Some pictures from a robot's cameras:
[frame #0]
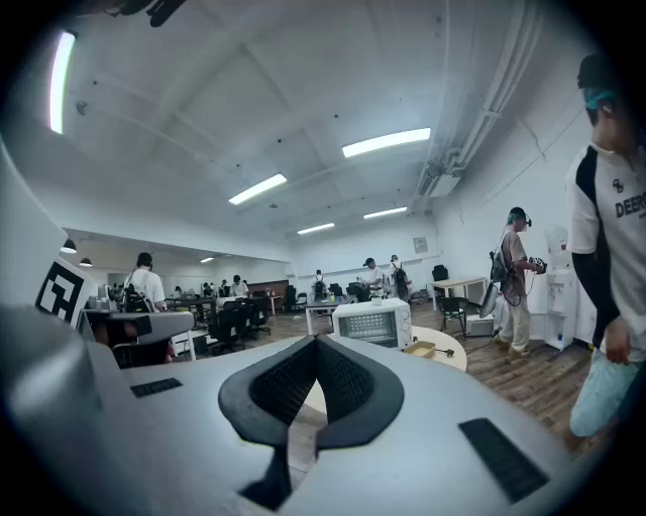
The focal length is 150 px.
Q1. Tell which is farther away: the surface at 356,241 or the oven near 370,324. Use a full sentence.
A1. For the surface at 356,241 versus the oven near 370,324, the deeper object is the surface at 356,241.

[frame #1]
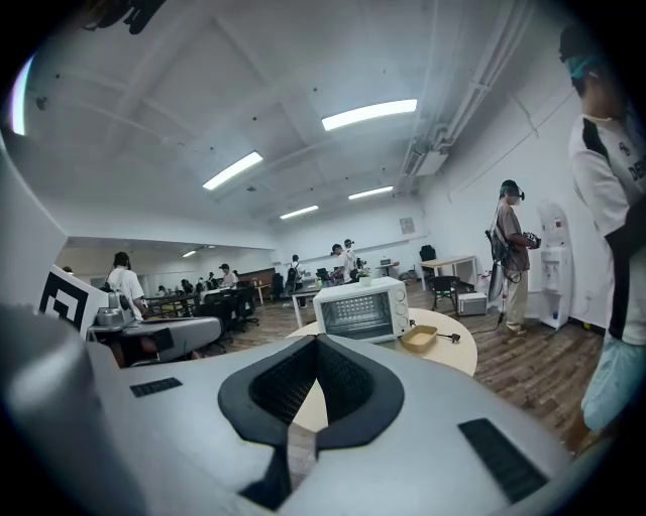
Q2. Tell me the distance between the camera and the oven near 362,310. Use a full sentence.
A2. Measured from the camera, the oven near 362,310 is 0.88 m away.

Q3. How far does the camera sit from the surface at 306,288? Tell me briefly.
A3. The surface at 306,288 sits 2.92 m from the camera.

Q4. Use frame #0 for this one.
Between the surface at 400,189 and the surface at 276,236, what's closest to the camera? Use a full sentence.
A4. Of the surface at 400,189 and the surface at 276,236, the shallower in depth is the surface at 400,189.

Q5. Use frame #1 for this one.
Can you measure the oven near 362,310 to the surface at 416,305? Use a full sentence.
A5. The estimated distance from the surface at 416,305 to the oven near 362,310 is 2.58 m.

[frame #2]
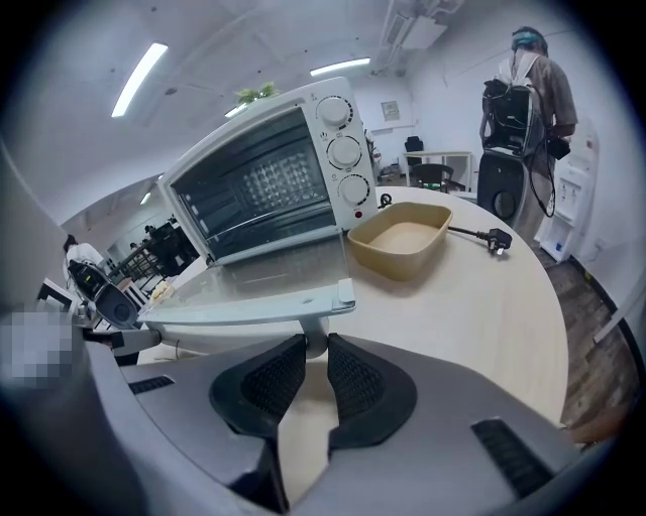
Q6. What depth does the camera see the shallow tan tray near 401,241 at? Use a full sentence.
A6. The camera is separated from the shallow tan tray near 401,241 by 0.23 m.

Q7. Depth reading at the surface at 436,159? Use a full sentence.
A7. The surface at 436,159 lies at roughly 2.28 m from the camera.

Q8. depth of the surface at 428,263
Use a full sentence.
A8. The distance from the camera to the surface at 428,263 is 0.18 m.

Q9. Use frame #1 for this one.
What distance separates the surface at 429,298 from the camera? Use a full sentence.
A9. The surface at 429,298 lies at roughly 2.85 m from the camera.

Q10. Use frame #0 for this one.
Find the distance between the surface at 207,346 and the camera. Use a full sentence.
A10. The image puts the surface at 207,346 at a depth of 2.36 m.

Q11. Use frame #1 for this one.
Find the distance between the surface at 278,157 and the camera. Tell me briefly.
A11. The camera depth at the surface at 278,157 is 2.82 m.

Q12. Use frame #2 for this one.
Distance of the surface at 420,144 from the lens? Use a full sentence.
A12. The estimated depth of the surface at 420,144 from the camera is 3.08 m.

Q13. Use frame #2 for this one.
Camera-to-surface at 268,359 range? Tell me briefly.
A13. The surface at 268,359 sits 0.07 m from the camera.

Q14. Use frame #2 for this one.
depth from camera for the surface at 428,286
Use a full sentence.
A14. The image puts the surface at 428,286 at a depth of 0.16 m.

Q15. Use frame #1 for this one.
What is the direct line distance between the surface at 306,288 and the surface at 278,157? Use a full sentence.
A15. The segment joining the surface at 306,288 and the surface at 278,157 has a length of 2.79 m.

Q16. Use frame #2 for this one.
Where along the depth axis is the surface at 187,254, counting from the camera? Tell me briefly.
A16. The camera depth at the surface at 187,254 is 1.96 m.

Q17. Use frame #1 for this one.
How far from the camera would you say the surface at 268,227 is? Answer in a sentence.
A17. The camera's distance to the surface at 268,227 comes out to 5.46 m.

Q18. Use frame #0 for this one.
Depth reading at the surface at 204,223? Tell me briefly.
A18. The surface at 204,223 sits 2.95 m from the camera.

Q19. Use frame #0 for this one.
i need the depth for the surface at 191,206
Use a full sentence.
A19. Measured from the camera, the surface at 191,206 is 2.65 m away.

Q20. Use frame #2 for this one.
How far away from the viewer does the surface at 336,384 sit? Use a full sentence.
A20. The surface at 336,384 lies at roughly 0.09 m from the camera.

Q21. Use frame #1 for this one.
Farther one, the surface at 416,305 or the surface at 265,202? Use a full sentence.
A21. Measured from the camera, the farther of the surface at 416,305 and the surface at 265,202 is the surface at 265,202.

